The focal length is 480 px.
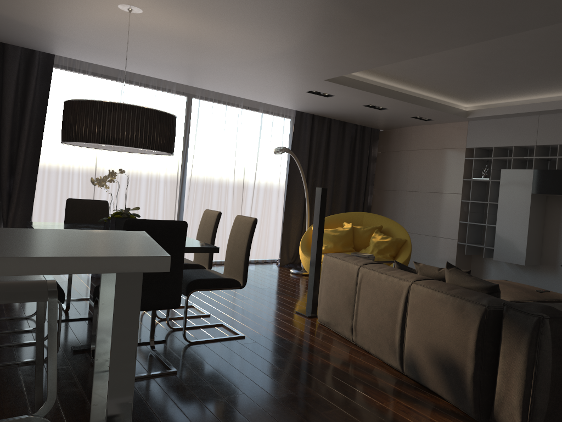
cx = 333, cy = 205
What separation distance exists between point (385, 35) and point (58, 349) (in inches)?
127

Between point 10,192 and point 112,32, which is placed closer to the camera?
point 112,32

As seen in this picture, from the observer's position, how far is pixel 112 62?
217 inches

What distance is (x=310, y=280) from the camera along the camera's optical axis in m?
4.84

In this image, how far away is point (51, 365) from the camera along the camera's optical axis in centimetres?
171

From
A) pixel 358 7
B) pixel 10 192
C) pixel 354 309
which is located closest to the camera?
pixel 358 7

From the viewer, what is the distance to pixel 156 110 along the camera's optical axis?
353cm

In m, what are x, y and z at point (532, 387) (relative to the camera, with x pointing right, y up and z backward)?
(1.00, -0.91, -2.44)

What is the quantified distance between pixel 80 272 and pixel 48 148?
554 centimetres

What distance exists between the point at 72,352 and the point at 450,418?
2.48 m

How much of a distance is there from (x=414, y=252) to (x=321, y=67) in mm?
4032

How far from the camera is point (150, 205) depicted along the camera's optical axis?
6.69m

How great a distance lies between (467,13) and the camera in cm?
327

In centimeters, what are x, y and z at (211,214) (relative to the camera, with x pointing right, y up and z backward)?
(-117, -8, -458)

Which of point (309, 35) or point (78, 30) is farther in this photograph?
point (78, 30)

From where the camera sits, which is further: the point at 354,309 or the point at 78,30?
the point at 78,30

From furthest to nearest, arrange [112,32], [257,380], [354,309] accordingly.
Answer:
[112,32]
[354,309]
[257,380]

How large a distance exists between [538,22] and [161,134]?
280 centimetres

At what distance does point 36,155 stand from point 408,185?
539 centimetres

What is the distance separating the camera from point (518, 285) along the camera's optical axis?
196 inches

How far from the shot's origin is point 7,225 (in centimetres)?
540

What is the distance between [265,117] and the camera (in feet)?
25.8

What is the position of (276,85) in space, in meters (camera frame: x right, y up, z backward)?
(-0.70, 1.49, -5.96)
